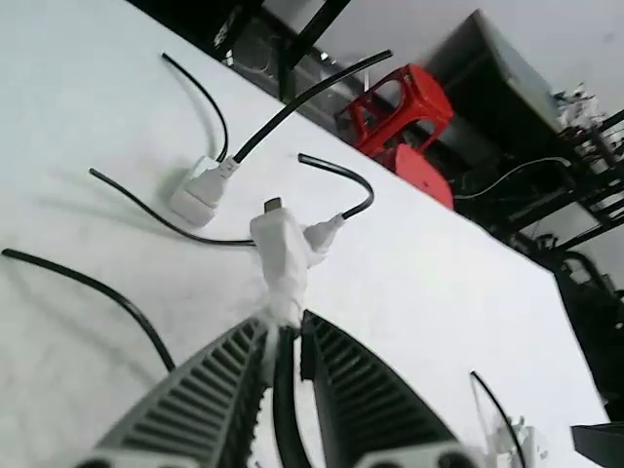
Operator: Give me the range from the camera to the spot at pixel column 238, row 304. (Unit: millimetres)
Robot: 292 millimetres
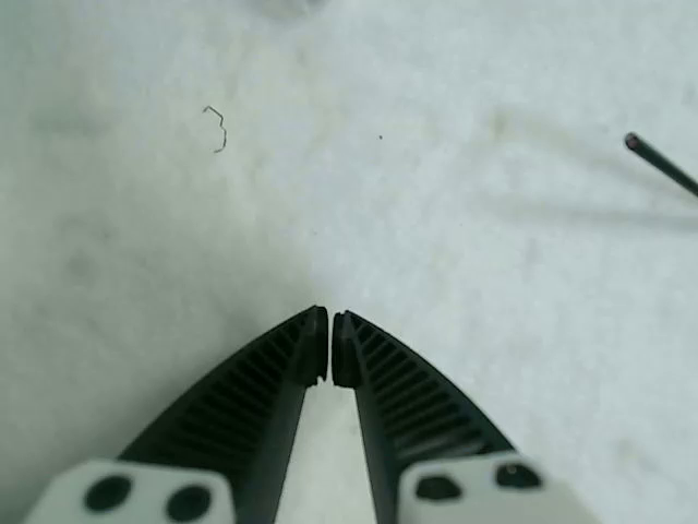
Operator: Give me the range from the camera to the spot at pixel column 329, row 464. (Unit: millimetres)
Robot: 138 millimetres
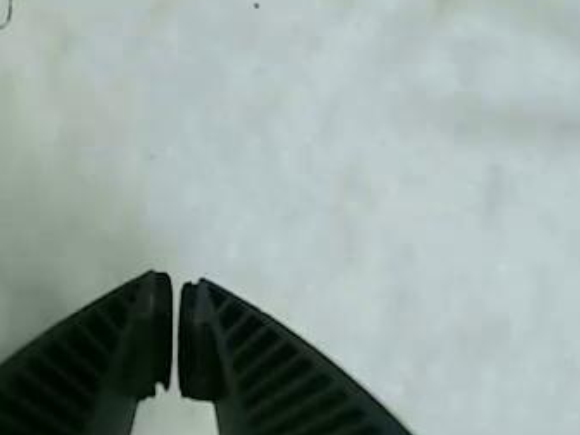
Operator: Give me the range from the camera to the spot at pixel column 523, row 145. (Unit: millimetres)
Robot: 156 millimetres
